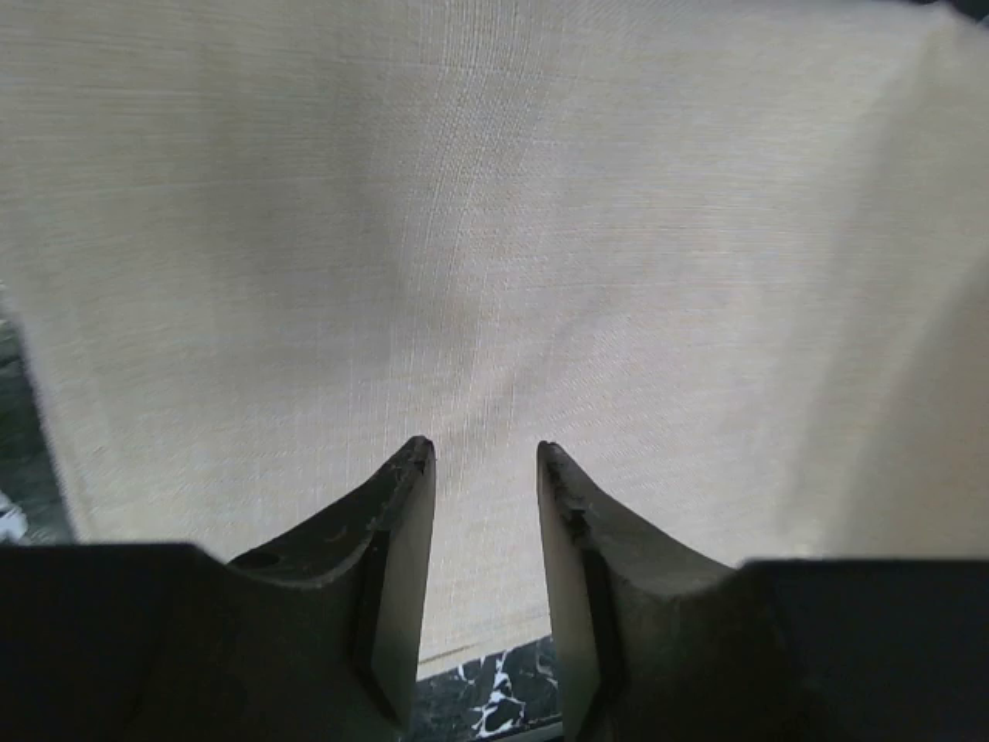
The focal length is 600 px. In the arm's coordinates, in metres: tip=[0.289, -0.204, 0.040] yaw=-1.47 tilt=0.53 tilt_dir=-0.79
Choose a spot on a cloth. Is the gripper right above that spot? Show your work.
Cloth: pixel (671, 238)
Where the gripper would land: (438, 381)
Error right in the image ~ 0.078 m
Error up in the image ~ 0.034 m
Image right, in the arm's axes = (cos(yaw), sin(yaw)) = (cos(-1.47), sin(-1.47)) = (0.101, -0.995)
Image up, in the arm's axes = (-sin(yaw), cos(yaw)) = (0.995, 0.101)
Move = error right * image right + error up * image up = 0.078 * (0.101, -0.995) + 0.034 * (0.995, 0.101) = (0.042, -0.074) m
Target = tip + move = (0.289, -0.204) + (0.042, -0.074) = (0.331, -0.278) m
Length of the move = sqrt(0.042**2 + (-0.074)**2) = 0.085 m
Lined up (within 0.02 m)? 0.085 >= 0.02, so no
